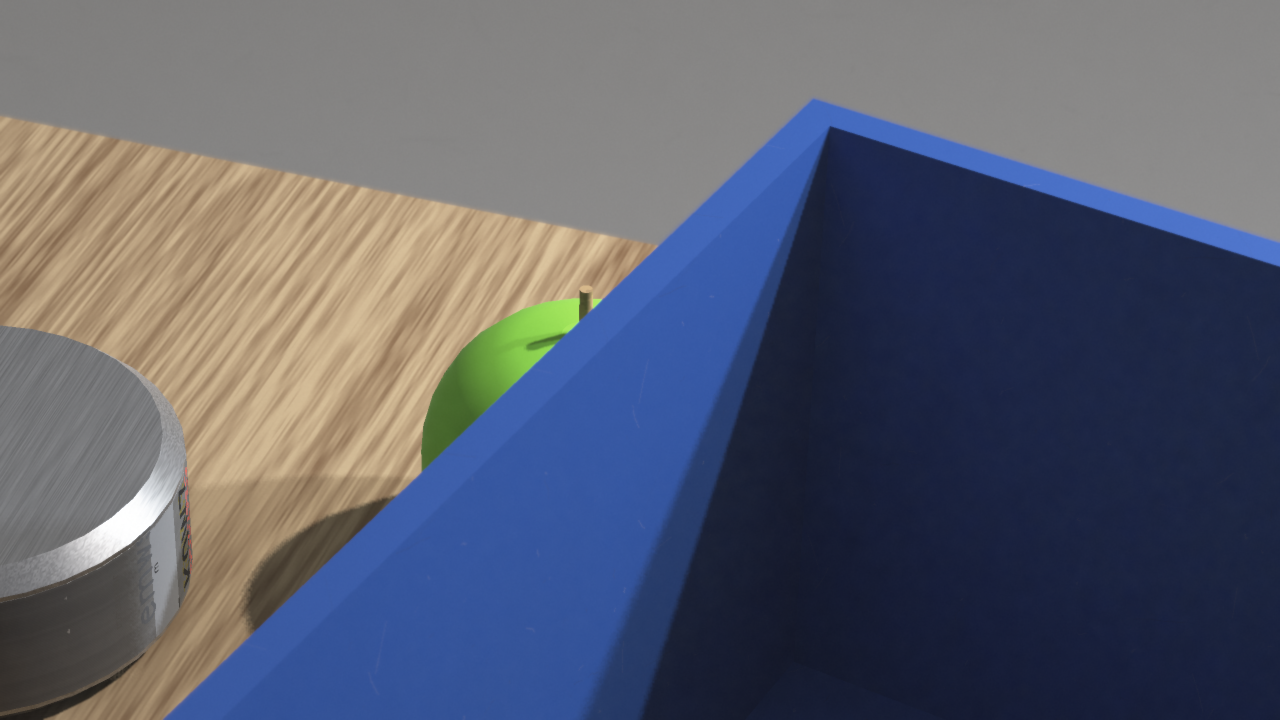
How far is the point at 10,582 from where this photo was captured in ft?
2.02

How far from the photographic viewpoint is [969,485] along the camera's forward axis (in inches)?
23.83

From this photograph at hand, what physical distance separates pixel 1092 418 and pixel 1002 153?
157.6 cm

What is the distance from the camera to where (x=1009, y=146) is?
7.067ft

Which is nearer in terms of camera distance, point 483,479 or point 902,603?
point 483,479

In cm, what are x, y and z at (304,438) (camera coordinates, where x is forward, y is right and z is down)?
(70.6, -6.8, 1.6)

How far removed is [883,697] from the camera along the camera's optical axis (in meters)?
0.64

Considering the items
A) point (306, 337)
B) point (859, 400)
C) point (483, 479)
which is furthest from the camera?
point (306, 337)

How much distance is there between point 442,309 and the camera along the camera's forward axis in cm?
74.5

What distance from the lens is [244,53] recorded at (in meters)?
2.22

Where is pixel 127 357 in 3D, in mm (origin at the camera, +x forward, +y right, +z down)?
(728, -107, -1)

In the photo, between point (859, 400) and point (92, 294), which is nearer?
point (859, 400)

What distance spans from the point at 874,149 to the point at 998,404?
0.05 meters

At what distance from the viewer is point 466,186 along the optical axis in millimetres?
2100

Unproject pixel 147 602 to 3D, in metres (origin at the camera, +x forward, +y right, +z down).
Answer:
(0.639, -0.091, 0.045)

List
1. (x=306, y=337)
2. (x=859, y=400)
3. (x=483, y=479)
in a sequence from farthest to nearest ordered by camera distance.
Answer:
(x=306, y=337), (x=859, y=400), (x=483, y=479)

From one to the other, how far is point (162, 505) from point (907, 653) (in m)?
0.14

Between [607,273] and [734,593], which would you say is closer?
[734,593]

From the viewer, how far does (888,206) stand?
583 mm

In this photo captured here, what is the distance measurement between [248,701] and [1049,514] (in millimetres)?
186

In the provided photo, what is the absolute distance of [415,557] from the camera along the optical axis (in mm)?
492

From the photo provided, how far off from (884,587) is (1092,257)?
89mm

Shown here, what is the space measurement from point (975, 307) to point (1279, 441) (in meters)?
0.06
